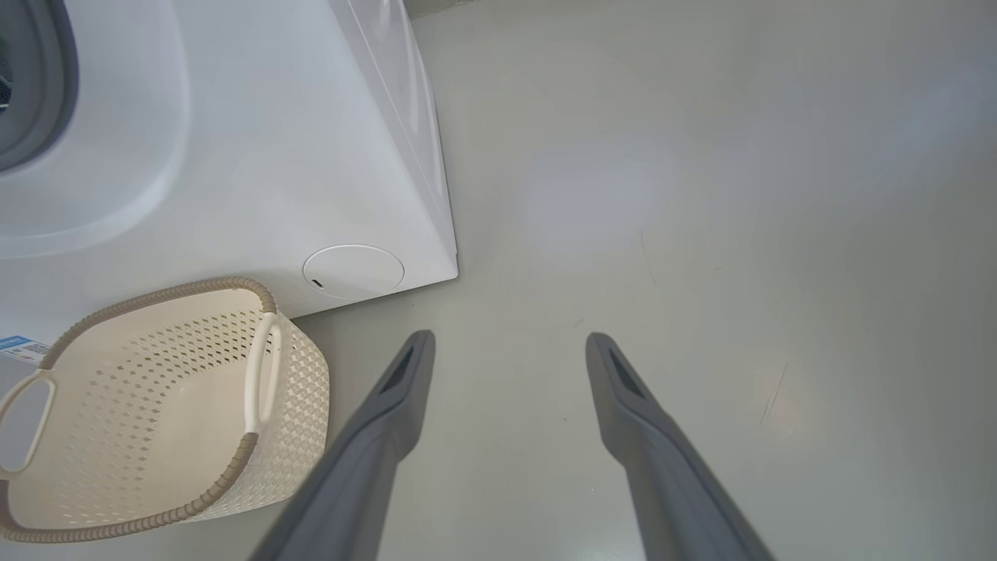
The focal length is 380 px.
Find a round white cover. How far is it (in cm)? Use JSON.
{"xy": [352, 269], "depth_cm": 38.9}
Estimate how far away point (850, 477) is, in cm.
28.5
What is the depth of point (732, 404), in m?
0.328
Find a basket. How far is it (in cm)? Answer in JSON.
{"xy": [296, 374], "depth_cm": 33.0}
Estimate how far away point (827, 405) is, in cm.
31.1
